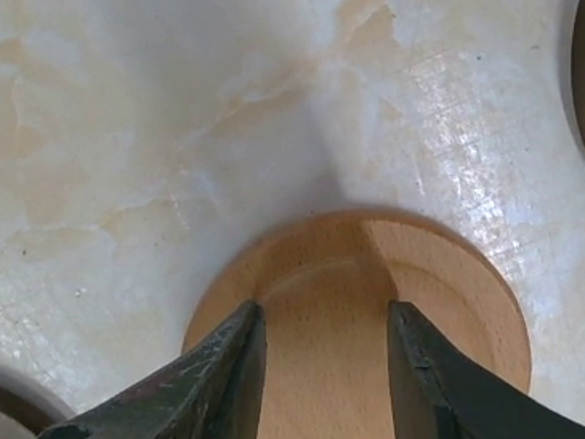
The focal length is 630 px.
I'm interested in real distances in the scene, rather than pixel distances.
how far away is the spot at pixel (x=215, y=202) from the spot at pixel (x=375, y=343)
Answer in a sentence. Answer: I get 0.053 m.
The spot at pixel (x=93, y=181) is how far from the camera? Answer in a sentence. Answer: I'd estimate 0.151 m.
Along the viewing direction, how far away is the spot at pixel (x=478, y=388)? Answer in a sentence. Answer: I'd say 0.088 m.
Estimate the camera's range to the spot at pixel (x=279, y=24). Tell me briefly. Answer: Depth: 0.141 m.
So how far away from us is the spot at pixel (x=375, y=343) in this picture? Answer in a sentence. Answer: I'd estimate 0.158 m.
